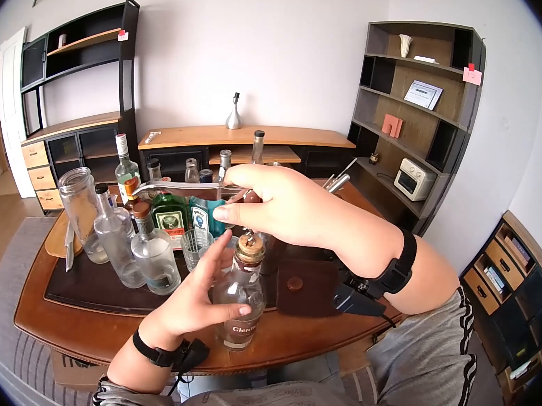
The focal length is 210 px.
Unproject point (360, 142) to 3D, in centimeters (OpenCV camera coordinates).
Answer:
(96.8, -64.3, 208.5)

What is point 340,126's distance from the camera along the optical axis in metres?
2.191

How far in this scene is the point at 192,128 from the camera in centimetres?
160.8

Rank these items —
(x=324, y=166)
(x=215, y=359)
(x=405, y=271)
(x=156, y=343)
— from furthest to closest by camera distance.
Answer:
1. (x=324, y=166)
2. (x=215, y=359)
3. (x=156, y=343)
4. (x=405, y=271)

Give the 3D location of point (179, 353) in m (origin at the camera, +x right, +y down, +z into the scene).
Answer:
(-0.132, 0.222, 0.232)

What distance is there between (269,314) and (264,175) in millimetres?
375

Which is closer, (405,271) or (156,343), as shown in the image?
(405,271)

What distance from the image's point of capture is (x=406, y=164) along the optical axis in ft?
5.137

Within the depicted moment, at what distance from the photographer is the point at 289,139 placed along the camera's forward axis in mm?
1894

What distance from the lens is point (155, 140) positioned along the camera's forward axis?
1355 mm

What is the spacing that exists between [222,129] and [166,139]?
512 mm

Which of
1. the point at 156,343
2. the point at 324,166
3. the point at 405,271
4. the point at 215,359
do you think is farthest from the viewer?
the point at 324,166

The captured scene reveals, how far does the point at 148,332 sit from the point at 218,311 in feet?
0.371

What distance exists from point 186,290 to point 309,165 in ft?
5.738

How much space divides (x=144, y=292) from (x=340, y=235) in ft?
1.587

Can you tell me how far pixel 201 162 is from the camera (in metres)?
1.512

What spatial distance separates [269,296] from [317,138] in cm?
175.3

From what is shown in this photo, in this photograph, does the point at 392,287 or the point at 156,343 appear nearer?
the point at 392,287

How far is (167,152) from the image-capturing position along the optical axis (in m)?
1.378

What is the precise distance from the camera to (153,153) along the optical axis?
1.332m

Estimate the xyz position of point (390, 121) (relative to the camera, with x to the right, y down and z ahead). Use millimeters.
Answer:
(1152, -768, 1690)

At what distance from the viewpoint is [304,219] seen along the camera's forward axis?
0.175 m

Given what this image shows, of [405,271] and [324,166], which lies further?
[324,166]
